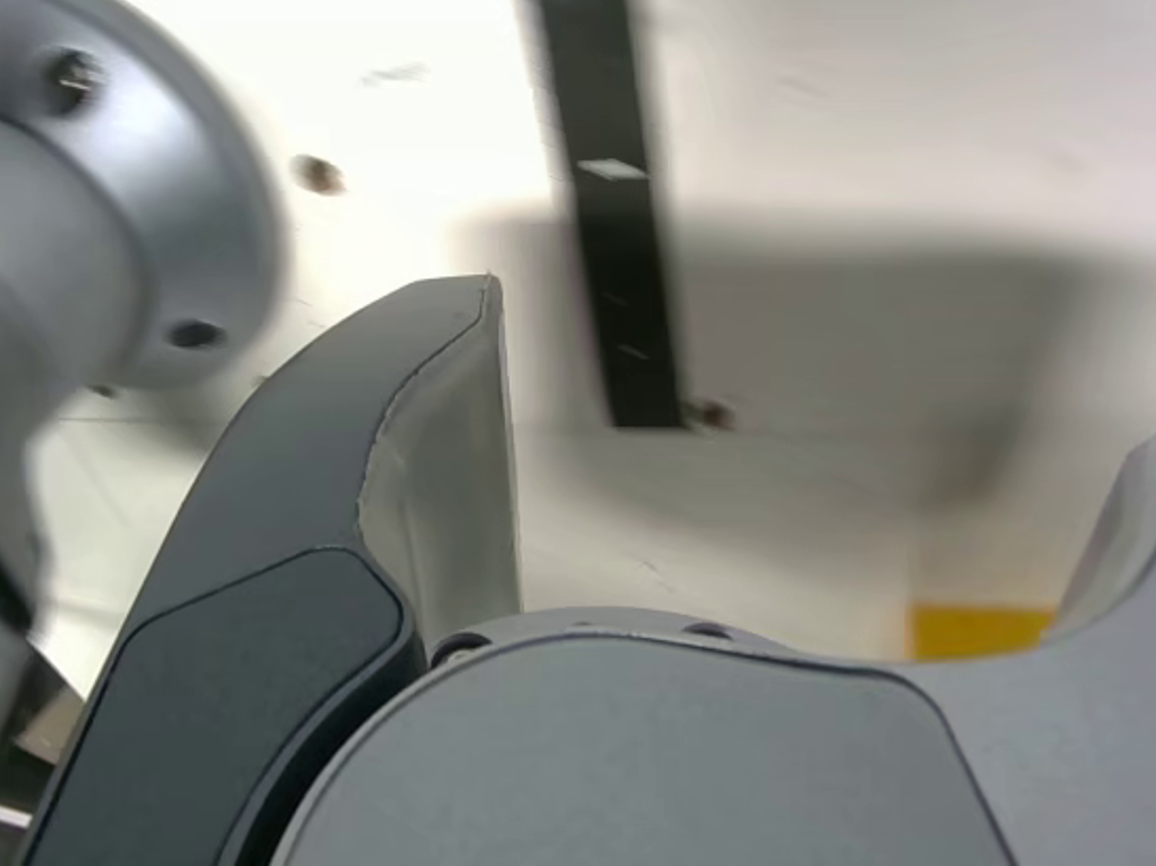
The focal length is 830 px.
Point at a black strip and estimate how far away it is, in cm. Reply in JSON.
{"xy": [605, 151], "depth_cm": 15.7}
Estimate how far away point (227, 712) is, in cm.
6.3
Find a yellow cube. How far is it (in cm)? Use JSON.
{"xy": [977, 628], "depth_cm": 20.9}
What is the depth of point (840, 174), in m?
0.149
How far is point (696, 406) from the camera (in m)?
0.190
